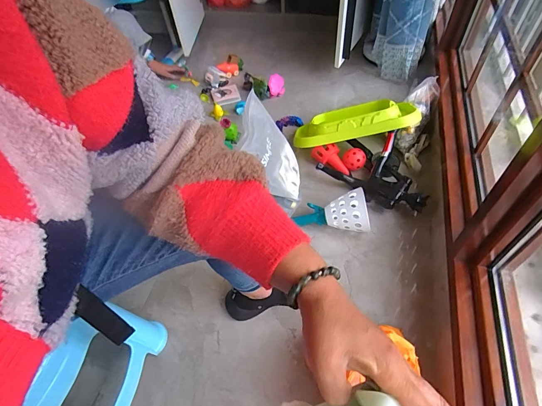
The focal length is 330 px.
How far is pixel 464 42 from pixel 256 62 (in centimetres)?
95.0

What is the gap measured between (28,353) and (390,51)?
1.468 meters

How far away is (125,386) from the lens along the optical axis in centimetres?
64.9

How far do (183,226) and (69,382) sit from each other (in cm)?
38.8

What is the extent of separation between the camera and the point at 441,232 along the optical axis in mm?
866

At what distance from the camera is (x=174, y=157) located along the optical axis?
321mm

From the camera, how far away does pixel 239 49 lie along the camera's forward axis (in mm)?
1841

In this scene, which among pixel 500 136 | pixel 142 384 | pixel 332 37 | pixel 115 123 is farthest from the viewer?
pixel 332 37

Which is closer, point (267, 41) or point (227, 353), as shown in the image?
point (227, 353)

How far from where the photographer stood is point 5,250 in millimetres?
205

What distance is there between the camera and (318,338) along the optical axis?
238 millimetres

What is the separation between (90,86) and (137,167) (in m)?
0.082

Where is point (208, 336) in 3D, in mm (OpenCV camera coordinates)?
(-147, 318, 770)

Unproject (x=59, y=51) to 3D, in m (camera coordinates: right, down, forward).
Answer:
(-0.139, -0.100, 0.214)

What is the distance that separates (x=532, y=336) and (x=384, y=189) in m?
0.477

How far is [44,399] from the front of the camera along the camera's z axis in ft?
1.610

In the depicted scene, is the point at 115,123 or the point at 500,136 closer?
the point at 115,123

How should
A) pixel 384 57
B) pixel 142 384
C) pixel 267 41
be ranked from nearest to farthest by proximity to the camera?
pixel 142 384
pixel 384 57
pixel 267 41

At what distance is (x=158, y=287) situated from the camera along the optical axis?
33.41 inches

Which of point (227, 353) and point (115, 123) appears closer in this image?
point (115, 123)

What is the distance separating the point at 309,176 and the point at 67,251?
0.861m

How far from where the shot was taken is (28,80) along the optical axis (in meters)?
0.198

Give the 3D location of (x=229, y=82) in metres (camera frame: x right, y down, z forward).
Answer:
(-0.188, -0.542, 1.465)
